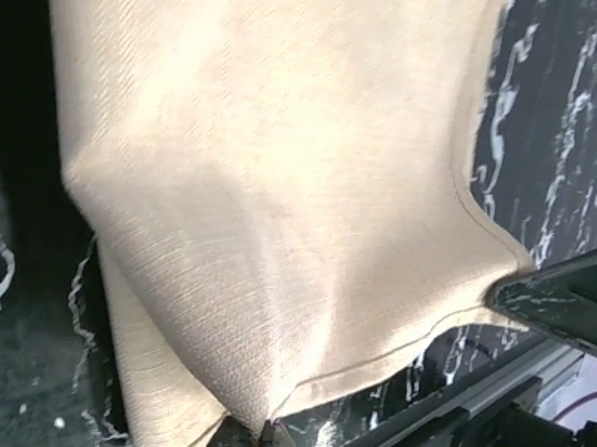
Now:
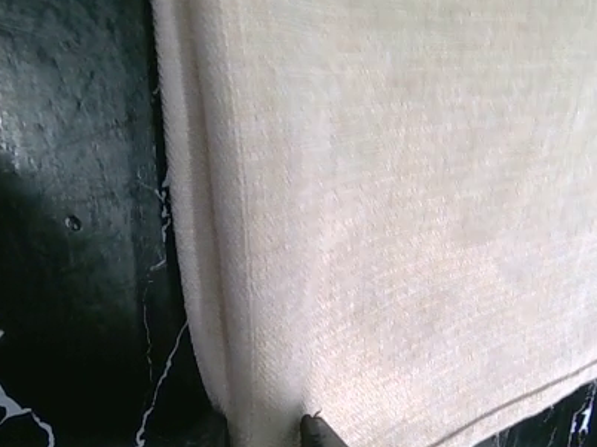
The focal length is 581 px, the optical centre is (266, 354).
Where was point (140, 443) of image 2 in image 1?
[75, 289]
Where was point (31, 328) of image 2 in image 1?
[4, 172]
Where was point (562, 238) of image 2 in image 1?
[392, 190]
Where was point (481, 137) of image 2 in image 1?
[329, 94]
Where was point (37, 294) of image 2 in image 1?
[10, 145]
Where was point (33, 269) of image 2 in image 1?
[9, 124]
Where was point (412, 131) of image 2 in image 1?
[279, 78]
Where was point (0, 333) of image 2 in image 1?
out of view
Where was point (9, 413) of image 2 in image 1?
out of view
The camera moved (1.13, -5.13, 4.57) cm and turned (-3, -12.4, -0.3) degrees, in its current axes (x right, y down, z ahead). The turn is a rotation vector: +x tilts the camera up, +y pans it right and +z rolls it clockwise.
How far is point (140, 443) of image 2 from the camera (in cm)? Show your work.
In image 1: (75, 289)
Lens distortion: small
With the camera's turn undone = (75, 289) rotated by (3, 12.4, 0.3) degrees = (207, 261)
Disparity in y = 261 - 443 = -182 px
Pixels from centre = 261 - 354 = -93 px
Depth = (focal length · move down - pixels from centre · move ahead) / disparity = (581 · (-5.13) - (-93) · 4.57) / (-182) = (-2980.53 - (-425.01)) / (-182) = -2555.52 / (-182) = 14.0 cm
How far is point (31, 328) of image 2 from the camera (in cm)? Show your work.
In image 1: (4, 172)
Lens distortion: small
With the camera's turn undone = (4, 172) rotated by (3, 12.4, 0.3) degrees = (142, 151)
Disparity in y = 151 - 328 = -177 px
Pixels from centre = 151 - 354 = -203 px
Depth = (focal length · move down - pixels from centre · move ahead) / disparity = (581 · (-5.13) - (-203) · 4.57) / (-177) = (-2980.53 - (-927.71)) / (-177) = -2052.82 / (-177) = 11.6 cm
